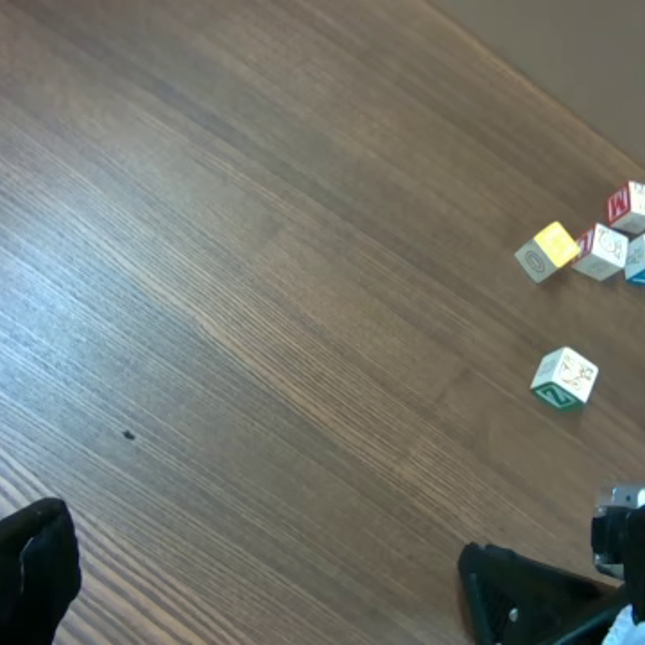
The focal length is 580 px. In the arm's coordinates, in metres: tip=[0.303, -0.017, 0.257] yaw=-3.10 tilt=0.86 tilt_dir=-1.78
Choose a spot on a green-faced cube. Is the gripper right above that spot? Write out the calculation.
Green-faced cube: at (568, 373)
Spot straight below the gripper: (229, 544)
Offset right in the picture ~ 0.221 m
Offset up in the picture ~ 0.112 m
Picture right, in the arm's axes = (cos(yaw), sin(yaw)) = (cos(-3.10), sin(-3.10)) = (-0.999, -0.042)
Picture up, in the arm's axes = (-sin(yaw), cos(yaw)) = (0.042, -0.999)
Move = offset right * picture right + offset up * picture up = 0.221 * (-0.999, -0.042) + 0.112 * (0.042, -0.999) = (-0.216, -0.121) m
New position = tip + move = (0.303, -0.017) + (-0.216, -0.121) = (0.087, -0.138) m
Distance to move = sqrt((-0.216)**2 + (-0.121)**2) = 0.248 m
Lined up (within 0.02 m)? 0.248 >= 0.02, so no
